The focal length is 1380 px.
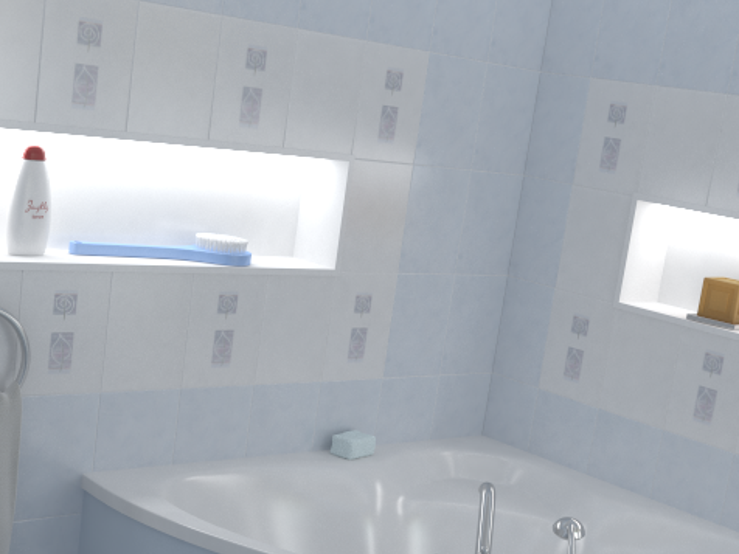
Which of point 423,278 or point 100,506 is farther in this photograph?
point 423,278

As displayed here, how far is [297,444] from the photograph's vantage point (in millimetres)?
4109

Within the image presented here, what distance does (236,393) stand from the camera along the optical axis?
3.92 meters

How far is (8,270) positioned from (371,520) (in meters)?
1.31

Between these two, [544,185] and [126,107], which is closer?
[126,107]

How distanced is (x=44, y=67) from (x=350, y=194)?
104 cm

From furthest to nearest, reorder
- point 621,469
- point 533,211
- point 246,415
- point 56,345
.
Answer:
1. point 533,211
2. point 621,469
3. point 246,415
4. point 56,345

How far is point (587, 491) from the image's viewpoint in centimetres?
415

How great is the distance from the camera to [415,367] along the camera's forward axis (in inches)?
173

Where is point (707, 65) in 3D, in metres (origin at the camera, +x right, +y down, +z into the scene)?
(0.98, -0.61, 4.03)

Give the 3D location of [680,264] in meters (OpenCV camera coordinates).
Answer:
(0.97, -0.04, 4.31)

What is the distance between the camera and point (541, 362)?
176 inches

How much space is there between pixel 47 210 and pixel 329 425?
114cm

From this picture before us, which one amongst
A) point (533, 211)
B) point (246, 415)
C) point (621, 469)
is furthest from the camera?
point (533, 211)

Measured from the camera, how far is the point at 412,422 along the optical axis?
14.5 ft

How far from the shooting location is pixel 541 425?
447cm

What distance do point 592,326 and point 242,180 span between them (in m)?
1.19

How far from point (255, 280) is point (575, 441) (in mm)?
1205

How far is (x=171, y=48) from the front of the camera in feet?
11.7

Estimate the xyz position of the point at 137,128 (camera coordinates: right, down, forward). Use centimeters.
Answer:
(-59, -37, 354)

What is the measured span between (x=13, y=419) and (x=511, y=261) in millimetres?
1846

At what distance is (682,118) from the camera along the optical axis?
4.10 m

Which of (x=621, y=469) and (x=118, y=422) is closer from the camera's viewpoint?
(x=118, y=422)
